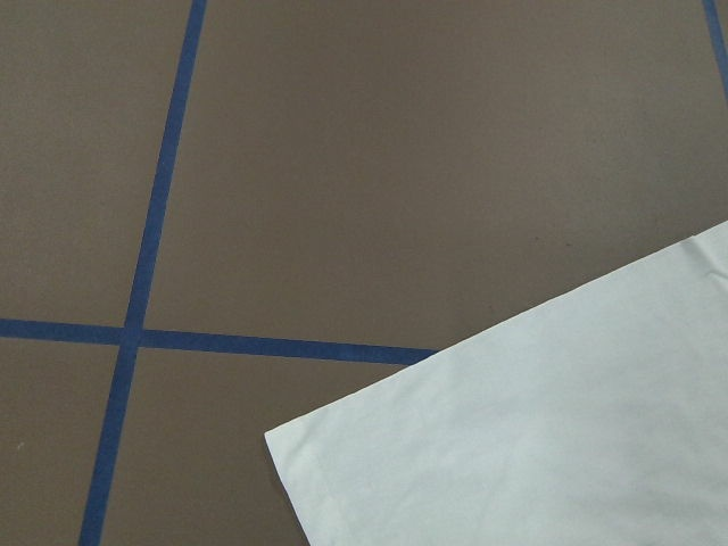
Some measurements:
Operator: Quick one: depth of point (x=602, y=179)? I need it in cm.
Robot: 36.1 cm
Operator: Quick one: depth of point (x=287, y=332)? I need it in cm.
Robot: 30.2 cm
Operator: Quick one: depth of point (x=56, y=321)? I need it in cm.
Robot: 29.0 cm
